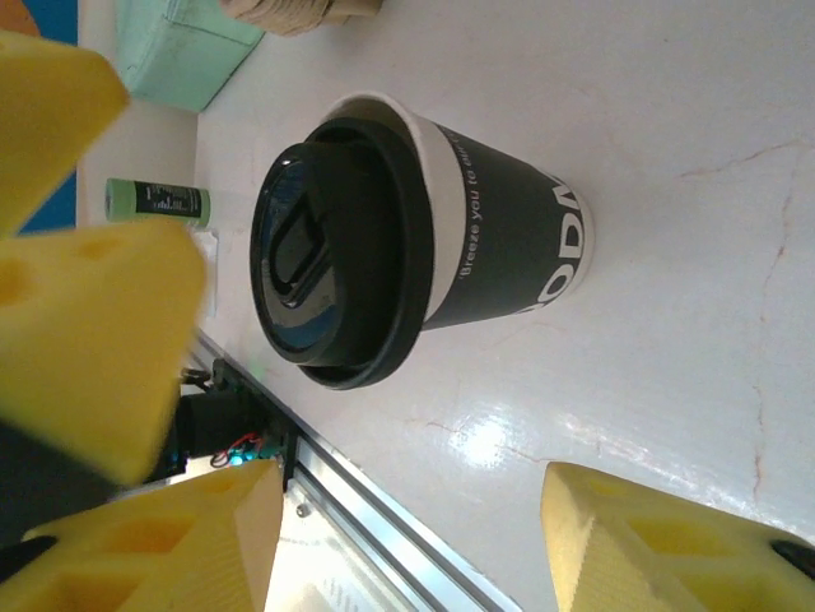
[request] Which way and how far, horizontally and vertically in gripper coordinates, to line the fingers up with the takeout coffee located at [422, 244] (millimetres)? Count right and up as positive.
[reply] [3, 26]
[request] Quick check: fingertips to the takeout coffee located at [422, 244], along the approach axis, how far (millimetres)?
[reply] 60
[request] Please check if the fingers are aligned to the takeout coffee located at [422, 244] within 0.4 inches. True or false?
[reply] False
